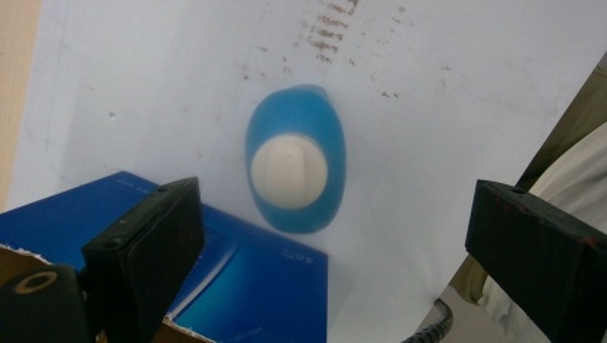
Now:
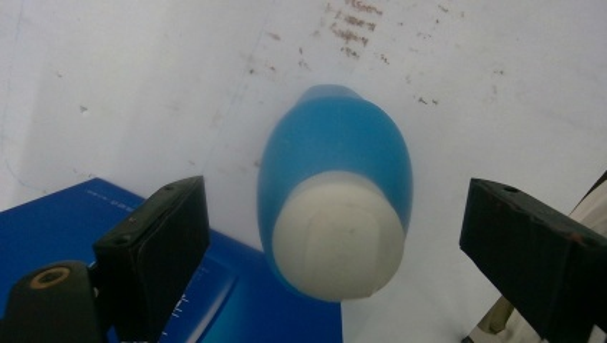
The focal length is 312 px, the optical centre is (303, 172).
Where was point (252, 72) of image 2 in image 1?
[246, 78]
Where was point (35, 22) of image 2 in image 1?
[73, 47]
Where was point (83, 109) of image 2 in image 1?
[111, 115]
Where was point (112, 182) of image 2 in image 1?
[135, 174]
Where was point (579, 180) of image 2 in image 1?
[521, 155]
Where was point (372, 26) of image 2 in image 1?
[340, 36]
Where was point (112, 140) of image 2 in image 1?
[135, 139]
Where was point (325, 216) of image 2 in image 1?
[274, 146]
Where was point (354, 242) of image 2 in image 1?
[290, 159]
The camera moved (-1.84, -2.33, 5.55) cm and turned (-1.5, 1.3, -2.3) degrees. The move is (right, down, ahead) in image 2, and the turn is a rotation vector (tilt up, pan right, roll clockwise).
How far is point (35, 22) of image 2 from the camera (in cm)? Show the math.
Same point in image 1: (73, 47)
Lens distortion: small
Without the rotation = (73, 47) rotated by (1.5, -1.3, 2.3) degrees = (65, 26)
Shift in x = 65 - 35 = 30 px
Pixels from centre = 65 - 303 = -238 px
Depth = (focal length * move right - pixels from centre * move ahead) / shift = (312 * (-1.84) - (-238) * 5.55) / 30 = (-574.08 - (-1320.9)) / 30 = 746.82 / 30 = 24.9 cm
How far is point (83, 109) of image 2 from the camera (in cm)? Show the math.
Same point in image 1: (111, 115)
Lens distortion: small
Without the rotation = (111, 115) rotated by (1.5, -1.3, 2.3) degrees = (103, 98)
Shift in x = 103 - 83 = 20 px
Pixels from centre = 103 - 303 = -200 px
Depth = (focal length * move right - pixels from centre * move ahead) / shift = (312 * (-1.84) - (-200) * 5.55) / 20 = (-574.08 - (-1110)) / 20 = 535.92 / 20 = 26.8 cm
